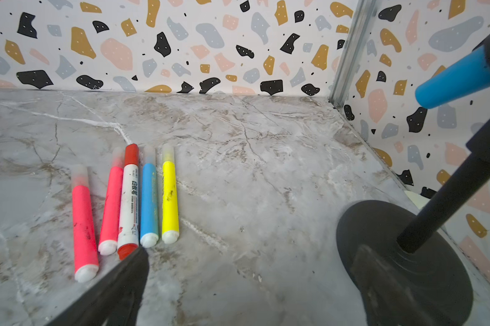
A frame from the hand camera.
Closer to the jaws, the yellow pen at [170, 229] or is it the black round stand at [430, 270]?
the yellow pen
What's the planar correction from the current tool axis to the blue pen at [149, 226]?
left by 9.9 centimetres, down by 7.1 centimetres
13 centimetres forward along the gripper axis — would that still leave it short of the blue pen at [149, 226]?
no
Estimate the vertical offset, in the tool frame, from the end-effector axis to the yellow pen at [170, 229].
down by 7.3 centimetres
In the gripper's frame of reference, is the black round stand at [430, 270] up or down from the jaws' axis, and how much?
down by 9.4 centimetres
